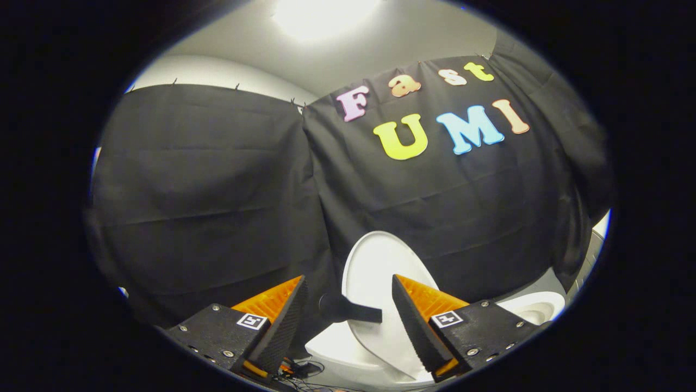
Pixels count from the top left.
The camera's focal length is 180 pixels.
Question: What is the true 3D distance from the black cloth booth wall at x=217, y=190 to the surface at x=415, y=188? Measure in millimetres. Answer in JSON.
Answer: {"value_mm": 1099}

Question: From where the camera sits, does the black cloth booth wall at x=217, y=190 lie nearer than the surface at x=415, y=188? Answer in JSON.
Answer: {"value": true}

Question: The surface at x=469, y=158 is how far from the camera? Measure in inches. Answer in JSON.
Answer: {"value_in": 35.0}

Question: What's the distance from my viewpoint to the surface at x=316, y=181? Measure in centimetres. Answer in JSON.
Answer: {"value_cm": 128.8}

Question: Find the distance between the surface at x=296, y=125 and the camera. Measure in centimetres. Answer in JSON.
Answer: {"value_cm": 133.9}

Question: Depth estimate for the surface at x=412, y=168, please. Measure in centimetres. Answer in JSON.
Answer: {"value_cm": 105.5}

